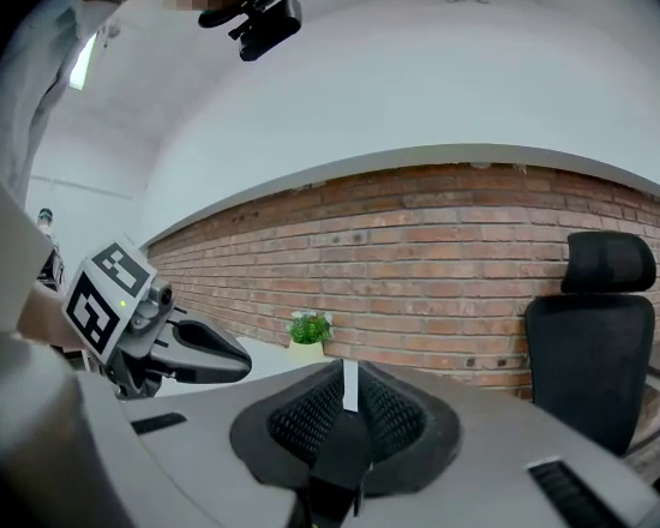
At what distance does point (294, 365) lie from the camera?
63.0cm

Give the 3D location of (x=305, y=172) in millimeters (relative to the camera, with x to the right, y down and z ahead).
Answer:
(-97, -346, 647)

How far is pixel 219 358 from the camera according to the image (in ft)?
0.533

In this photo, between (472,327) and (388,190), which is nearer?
(472,327)

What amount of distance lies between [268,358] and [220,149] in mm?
1184

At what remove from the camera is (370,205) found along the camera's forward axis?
65.1cm

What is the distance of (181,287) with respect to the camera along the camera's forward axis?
1.424 m

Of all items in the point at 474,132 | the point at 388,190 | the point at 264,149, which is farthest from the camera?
the point at 264,149

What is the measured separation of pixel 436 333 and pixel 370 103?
827mm

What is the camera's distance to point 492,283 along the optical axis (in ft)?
1.441

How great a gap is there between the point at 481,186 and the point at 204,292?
1657 millimetres

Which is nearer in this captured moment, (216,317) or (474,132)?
(474,132)

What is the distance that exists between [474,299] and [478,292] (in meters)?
0.026

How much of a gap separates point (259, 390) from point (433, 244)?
61.2 centimetres

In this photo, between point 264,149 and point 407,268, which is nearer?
point 407,268

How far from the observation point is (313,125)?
61.7 centimetres

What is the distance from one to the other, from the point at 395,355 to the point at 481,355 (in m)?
0.291

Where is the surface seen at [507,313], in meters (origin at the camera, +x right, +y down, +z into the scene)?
(0.549, 0.156, 0.406)

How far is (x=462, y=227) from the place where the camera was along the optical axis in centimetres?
49.8

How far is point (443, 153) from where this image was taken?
1.478 feet

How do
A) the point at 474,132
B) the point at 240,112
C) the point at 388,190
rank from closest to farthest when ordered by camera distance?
1. the point at 474,132
2. the point at 388,190
3. the point at 240,112

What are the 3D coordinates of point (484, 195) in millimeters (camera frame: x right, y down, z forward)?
(513, -238, 468)

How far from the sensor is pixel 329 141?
580 millimetres
